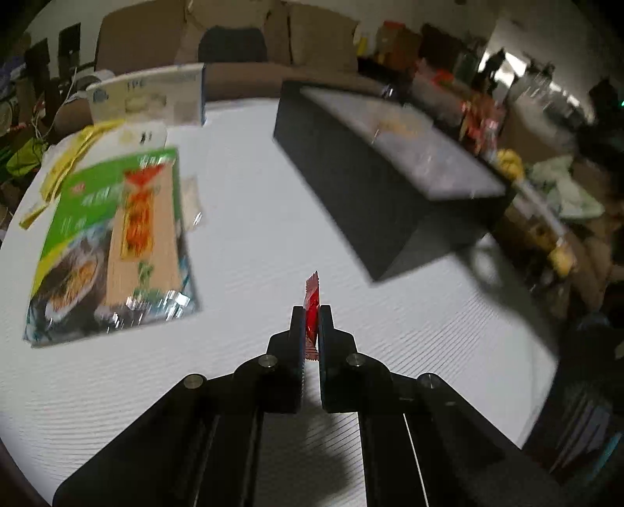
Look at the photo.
When the point at (439, 273) and the green noodle packet at (113, 250) are compared by distance to the camera, the closer is the green noodle packet at (113, 250).
The camera is separated from the point at (336, 233) by 11.1 inches.
In this image, the depth of the point at (494, 375) is roughly 7.7 inches.
Looking at the point at (368, 363) and the point at (428, 135), the one further back is the point at (428, 135).
